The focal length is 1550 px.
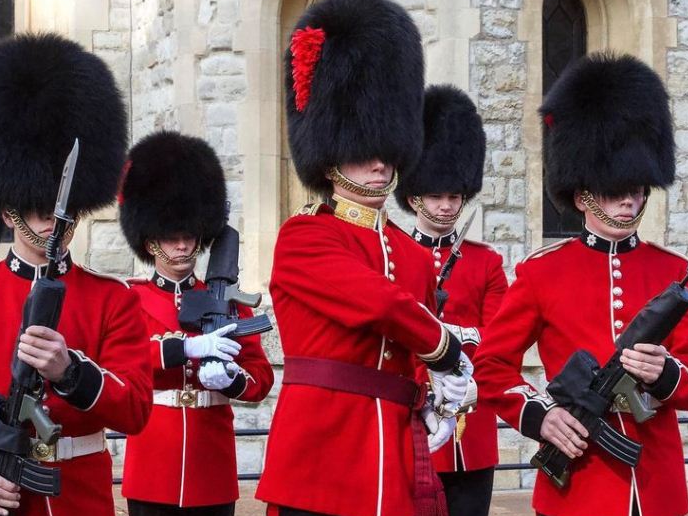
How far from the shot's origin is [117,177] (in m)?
3.85

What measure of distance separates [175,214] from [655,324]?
211 centimetres

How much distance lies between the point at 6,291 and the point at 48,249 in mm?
202

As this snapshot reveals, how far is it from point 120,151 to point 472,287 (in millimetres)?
2140

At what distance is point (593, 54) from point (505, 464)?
414 centimetres

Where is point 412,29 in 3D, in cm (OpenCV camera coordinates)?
(19, -62, 423)

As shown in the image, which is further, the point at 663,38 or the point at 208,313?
the point at 663,38

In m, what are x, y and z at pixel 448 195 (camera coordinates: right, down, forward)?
(0.40, -0.24, 5.88)

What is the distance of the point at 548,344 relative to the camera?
13.9 ft

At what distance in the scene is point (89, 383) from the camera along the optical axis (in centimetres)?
330

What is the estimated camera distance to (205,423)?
5.04 metres

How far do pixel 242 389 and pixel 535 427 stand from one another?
1232 millimetres

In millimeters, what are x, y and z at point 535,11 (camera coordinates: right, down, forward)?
(1171, -1509, 9500)

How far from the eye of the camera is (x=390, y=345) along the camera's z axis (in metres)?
3.75

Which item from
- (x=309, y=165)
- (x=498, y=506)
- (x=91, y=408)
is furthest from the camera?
(x=498, y=506)

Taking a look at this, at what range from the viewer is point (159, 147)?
5745 mm

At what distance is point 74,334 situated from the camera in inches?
137

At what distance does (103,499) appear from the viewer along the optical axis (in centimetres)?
352

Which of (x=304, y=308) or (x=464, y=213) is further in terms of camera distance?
(x=464, y=213)

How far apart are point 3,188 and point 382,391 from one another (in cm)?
102

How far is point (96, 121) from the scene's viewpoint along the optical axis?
3795 millimetres

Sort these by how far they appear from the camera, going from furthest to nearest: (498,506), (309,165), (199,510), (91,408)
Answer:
1. (498,506)
2. (199,510)
3. (309,165)
4. (91,408)

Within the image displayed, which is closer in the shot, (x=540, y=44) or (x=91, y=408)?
(x=91, y=408)
